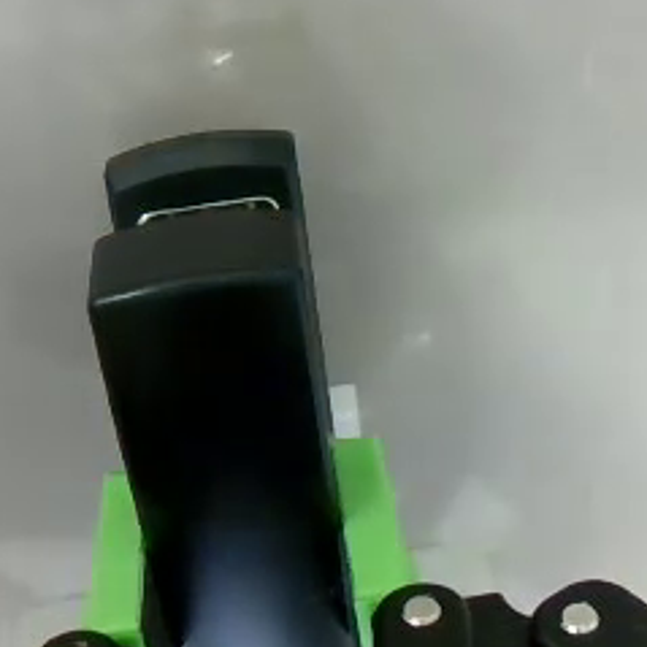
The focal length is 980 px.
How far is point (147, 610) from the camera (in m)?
0.118
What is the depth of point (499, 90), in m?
0.181
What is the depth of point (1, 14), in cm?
17.2
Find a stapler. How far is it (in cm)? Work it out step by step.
Location: (217, 469)
Edge pixels: (128, 480), (334, 452)
Apparent size = sqrt((334 - 128)^2 + (480 - 452)^2) = 208 px
Actual size ≈ 2.6 cm
Depth = focal length * actual size / apparent size = 980 * 2.6 / 208 = 12.2 cm
